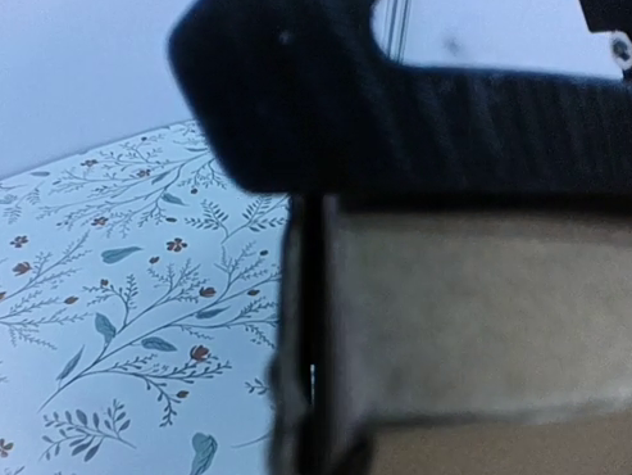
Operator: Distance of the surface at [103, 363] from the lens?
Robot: It's about 9.0 in away.
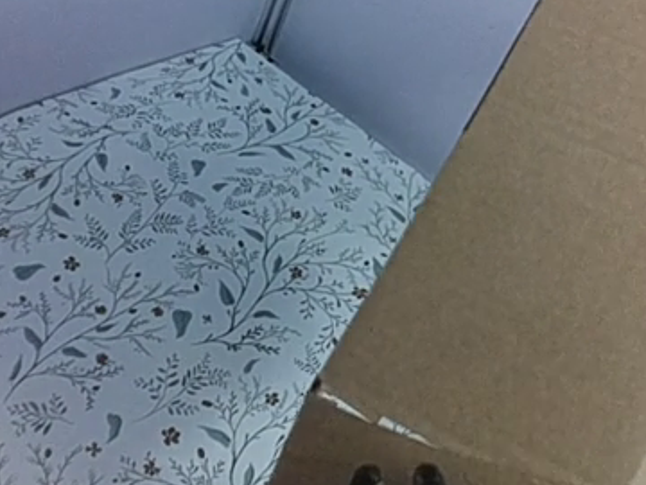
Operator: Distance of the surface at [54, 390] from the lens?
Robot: It's about 19.3 in away.
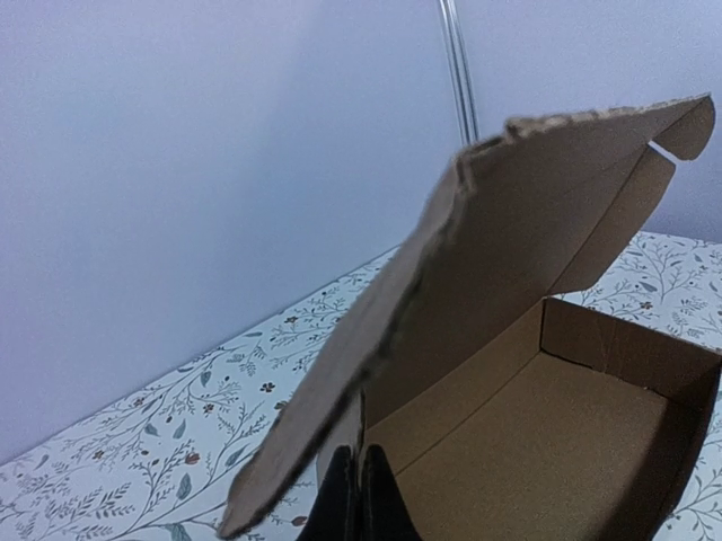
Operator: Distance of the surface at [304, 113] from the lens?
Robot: It's about 21.2 in away.
